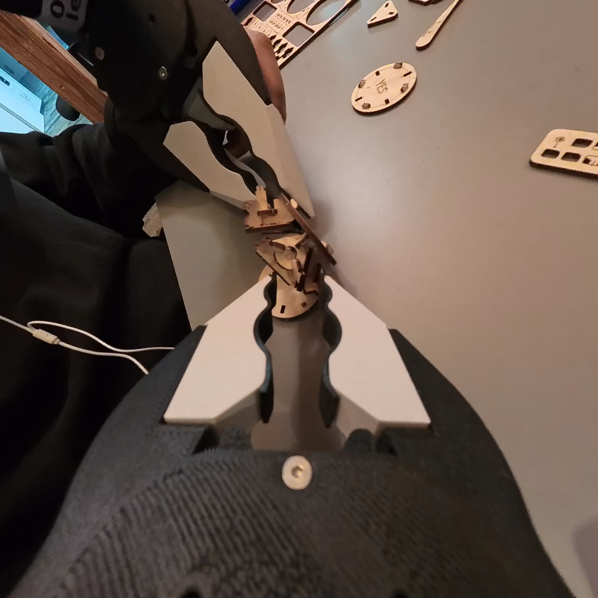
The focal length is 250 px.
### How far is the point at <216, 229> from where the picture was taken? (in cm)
25.1

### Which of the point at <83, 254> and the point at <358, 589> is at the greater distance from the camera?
point at <83, 254>

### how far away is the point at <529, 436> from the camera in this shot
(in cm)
11.1

